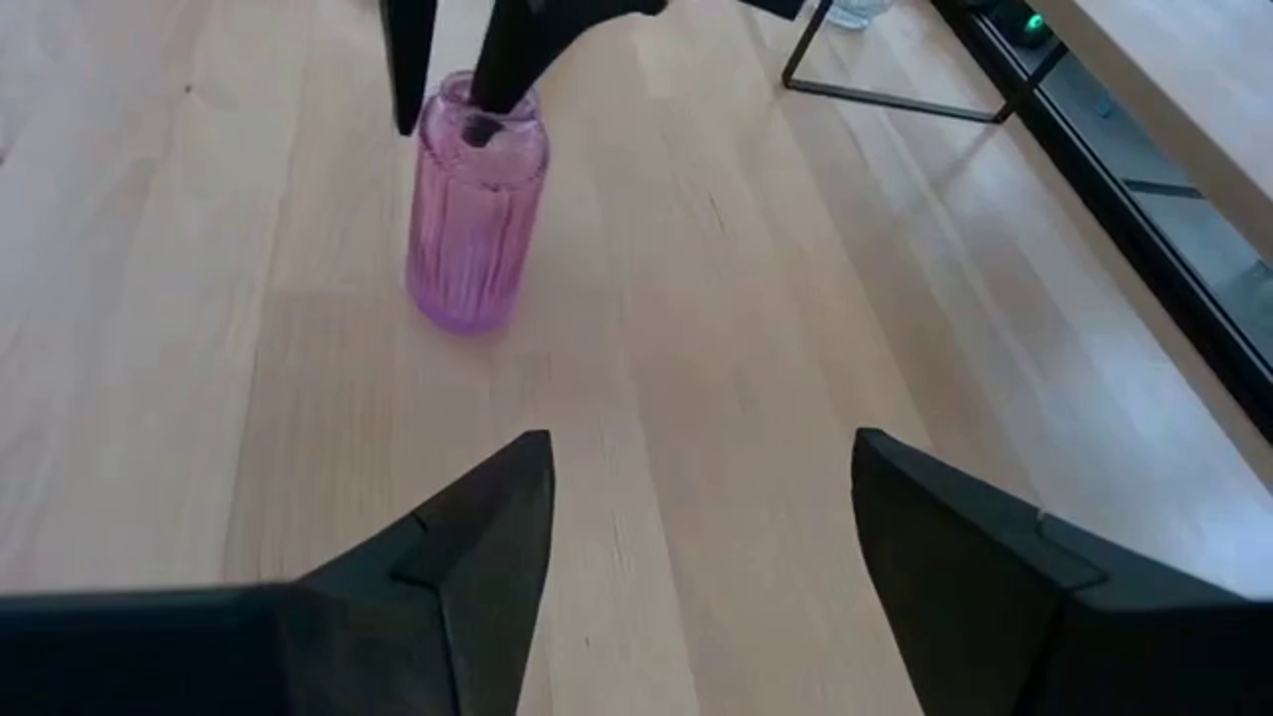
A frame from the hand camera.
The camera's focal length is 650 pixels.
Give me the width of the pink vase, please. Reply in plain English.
Best guess: 1.7 inches.
